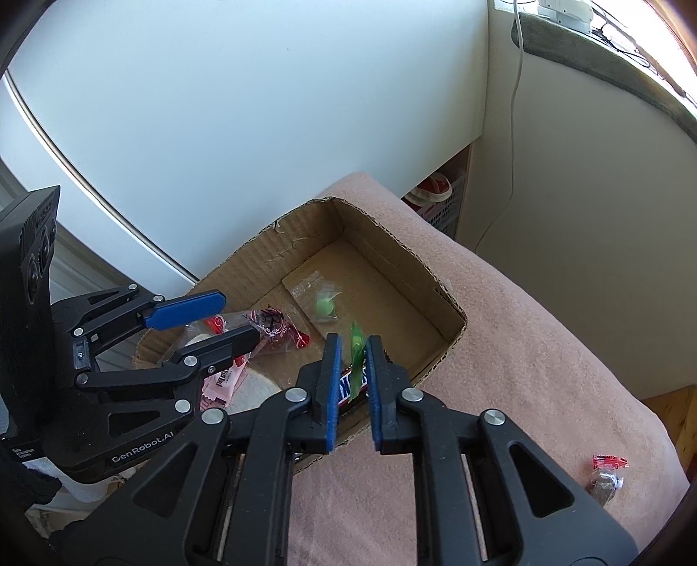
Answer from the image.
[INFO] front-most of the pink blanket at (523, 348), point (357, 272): the pink blanket at (523, 348)
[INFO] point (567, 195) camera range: 15.5 inches
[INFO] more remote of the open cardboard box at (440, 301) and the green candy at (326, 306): the green candy
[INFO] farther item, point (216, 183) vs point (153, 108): point (216, 183)
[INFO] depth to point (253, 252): 9.0 inches
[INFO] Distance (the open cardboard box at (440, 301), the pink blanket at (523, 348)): 3.8 inches
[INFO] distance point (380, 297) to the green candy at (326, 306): 2.0 inches
